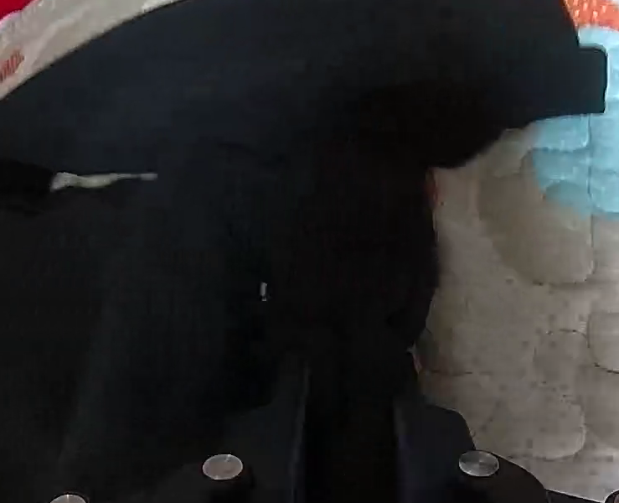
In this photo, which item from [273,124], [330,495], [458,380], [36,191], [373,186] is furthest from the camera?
[36,191]

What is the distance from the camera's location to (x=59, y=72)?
21.4cm

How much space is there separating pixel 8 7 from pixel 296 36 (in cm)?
71.7

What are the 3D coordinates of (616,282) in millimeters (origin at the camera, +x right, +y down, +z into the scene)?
(81, 9, 119)

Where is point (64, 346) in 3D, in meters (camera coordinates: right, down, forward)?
(-0.083, 0.032, 0.159)

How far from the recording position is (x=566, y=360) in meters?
0.113

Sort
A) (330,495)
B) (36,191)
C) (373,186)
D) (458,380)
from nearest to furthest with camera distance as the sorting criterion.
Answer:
(330,495), (458,380), (373,186), (36,191)

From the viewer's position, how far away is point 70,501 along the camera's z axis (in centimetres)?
6.9

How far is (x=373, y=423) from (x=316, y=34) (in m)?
0.130

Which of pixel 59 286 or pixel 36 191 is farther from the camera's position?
pixel 36 191

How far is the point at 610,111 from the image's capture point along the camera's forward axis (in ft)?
0.479

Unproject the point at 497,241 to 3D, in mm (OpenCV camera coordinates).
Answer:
(52, -3, 138)

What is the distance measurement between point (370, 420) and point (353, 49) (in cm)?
11.7

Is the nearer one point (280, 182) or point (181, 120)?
point (280, 182)

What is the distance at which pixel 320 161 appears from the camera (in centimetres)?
15.2

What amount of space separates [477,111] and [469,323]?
0.221 feet

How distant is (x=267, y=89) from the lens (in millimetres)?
169

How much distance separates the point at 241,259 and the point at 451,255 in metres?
0.059

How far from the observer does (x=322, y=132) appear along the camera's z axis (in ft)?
0.523

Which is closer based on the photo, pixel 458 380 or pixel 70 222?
pixel 458 380

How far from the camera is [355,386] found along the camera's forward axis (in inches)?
4.38

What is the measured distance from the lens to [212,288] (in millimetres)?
136

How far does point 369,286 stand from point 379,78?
7.0 cm
